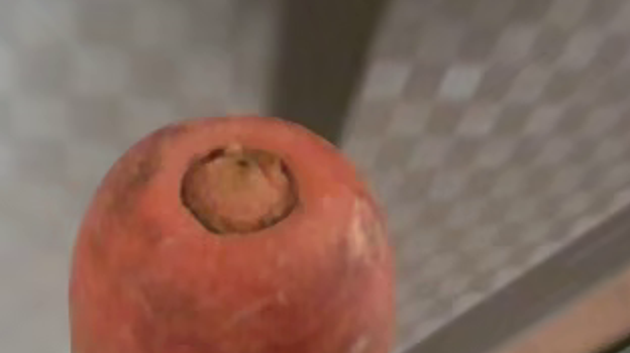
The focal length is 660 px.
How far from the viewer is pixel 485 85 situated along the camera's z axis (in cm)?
19.6

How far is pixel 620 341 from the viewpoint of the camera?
0.348 m

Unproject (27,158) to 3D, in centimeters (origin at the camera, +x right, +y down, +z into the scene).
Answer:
(-6.9, -0.4, 15.1)

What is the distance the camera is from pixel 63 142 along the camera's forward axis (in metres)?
0.152

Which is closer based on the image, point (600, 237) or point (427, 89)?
point (427, 89)

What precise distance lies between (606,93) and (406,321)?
4.28 inches

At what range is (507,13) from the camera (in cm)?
18.2

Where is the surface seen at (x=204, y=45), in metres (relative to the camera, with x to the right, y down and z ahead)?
(-0.026, -0.031, 0.151)

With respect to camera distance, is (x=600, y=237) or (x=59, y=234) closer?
(x=59, y=234)

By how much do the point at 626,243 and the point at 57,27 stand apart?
24.1 centimetres

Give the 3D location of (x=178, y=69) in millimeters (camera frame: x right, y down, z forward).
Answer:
(-33, -25, 153)

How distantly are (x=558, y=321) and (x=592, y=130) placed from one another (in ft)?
0.334

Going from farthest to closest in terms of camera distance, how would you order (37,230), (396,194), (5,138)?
(396,194), (37,230), (5,138)

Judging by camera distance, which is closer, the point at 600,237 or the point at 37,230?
the point at 37,230

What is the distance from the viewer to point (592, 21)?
0.645ft

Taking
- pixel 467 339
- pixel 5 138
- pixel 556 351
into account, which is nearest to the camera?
pixel 5 138

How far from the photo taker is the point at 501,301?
0.273m

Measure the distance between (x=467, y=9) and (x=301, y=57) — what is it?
4.6 cm

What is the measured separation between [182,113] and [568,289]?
190mm

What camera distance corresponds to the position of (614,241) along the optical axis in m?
0.279

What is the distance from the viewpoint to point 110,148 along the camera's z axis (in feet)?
0.520

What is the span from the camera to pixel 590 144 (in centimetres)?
23.4

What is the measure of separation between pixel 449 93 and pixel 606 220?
0.115m
